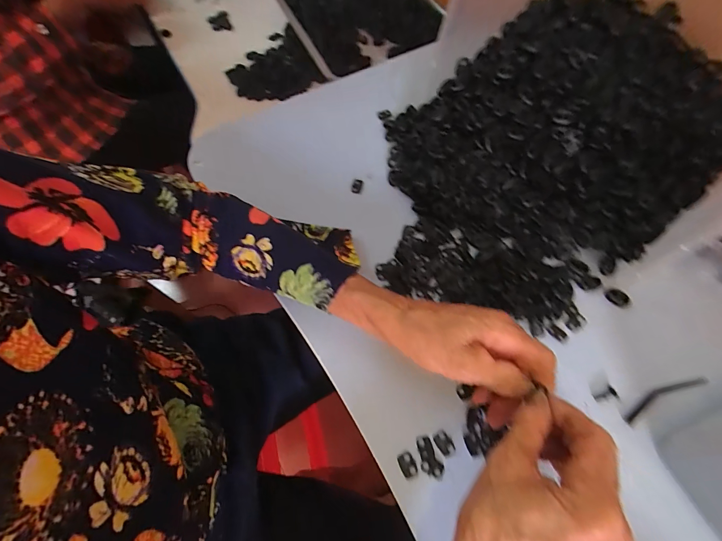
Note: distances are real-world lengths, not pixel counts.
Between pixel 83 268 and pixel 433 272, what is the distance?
0.288 metres

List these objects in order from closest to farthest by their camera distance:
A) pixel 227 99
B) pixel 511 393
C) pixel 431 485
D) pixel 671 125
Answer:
pixel 511 393
pixel 431 485
pixel 671 125
pixel 227 99

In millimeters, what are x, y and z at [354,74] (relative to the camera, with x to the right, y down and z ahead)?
(-10, -273, 490)

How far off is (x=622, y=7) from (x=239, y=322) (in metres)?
0.572

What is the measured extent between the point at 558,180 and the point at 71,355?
437mm

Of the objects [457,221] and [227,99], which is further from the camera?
[227,99]

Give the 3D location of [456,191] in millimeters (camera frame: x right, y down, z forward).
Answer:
(100, -84, 370)

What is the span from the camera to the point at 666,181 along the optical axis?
0.333 metres

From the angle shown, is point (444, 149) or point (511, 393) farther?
point (444, 149)

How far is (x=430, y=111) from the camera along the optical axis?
1.320 feet

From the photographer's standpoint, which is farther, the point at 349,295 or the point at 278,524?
the point at 278,524

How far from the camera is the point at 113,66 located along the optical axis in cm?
80.9

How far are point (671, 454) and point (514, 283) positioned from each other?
0.174 m

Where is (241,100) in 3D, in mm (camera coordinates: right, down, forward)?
(-195, -278, 573)

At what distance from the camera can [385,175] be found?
41.3 cm

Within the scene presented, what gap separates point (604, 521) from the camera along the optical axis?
17.6 centimetres

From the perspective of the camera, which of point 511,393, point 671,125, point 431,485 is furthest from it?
point 671,125

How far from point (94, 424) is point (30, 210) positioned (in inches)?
5.61

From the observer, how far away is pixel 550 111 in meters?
0.354

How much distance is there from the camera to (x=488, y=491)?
205 millimetres

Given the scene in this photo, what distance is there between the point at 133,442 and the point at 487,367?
26.5 centimetres

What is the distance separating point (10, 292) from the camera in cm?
19.3

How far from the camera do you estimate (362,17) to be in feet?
2.084
